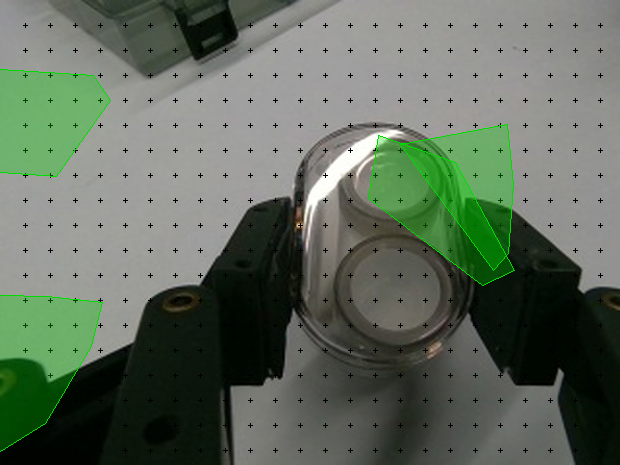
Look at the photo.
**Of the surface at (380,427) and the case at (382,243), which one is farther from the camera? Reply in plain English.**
Of the case at (382,243) and the surface at (380,427), the one with the larger depth is the surface at (380,427).

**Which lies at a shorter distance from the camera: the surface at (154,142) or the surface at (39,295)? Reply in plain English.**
For the surface at (154,142) versus the surface at (39,295), closer to the camera is the surface at (39,295).

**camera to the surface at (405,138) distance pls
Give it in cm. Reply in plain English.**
From the viewpoint of this photo, the surface at (405,138) is 9.9 cm away.

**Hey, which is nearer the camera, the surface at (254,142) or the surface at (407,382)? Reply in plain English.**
Between the surface at (254,142) and the surface at (407,382), the one that comes first in depth is the surface at (407,382).

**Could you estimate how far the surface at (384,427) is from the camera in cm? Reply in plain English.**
The surface at (384,427) lies at roughly 10.7 cm from the camera.

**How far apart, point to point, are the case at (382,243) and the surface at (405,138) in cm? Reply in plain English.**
The straight-line distance between the case at (382,243) and the surface at (405,138) is 2.9 cm.

